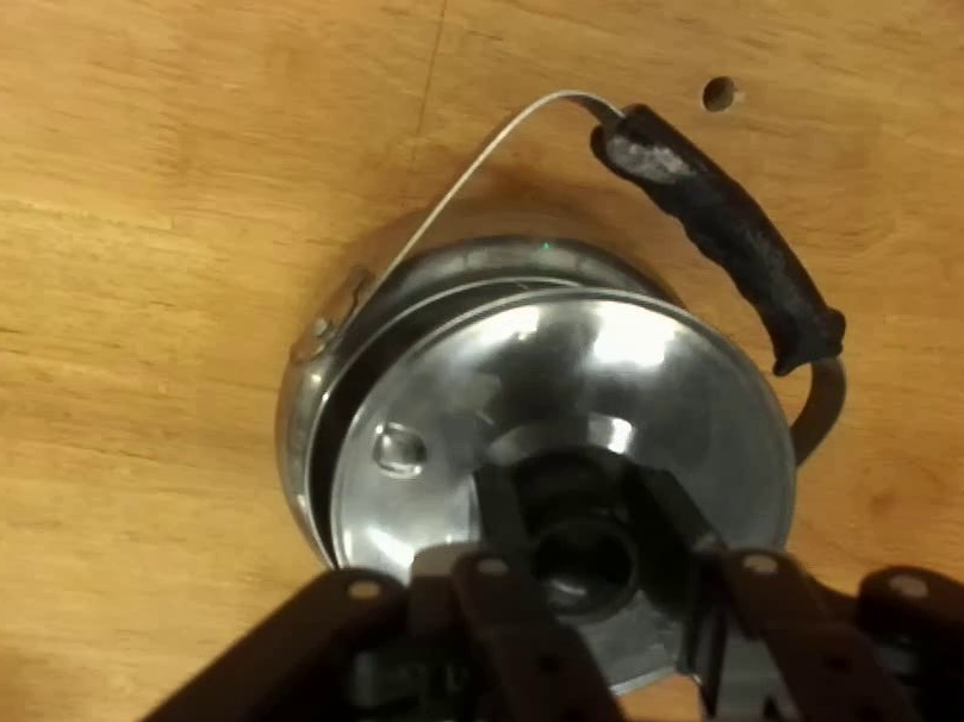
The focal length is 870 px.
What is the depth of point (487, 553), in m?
0.129
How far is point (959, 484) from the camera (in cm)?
29.2
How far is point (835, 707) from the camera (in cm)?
9.0
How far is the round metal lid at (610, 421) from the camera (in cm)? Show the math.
Actual span: about 8.7 cm
Edge pixels: (340, 445), (780, 407)
Apparent span = sqrt((780 - 340)^2 + (445 - 407)^2) = 442 px
Depth = focal length * actual span / apparent span = 870 * 8.7 / 442 = 17.1 cm
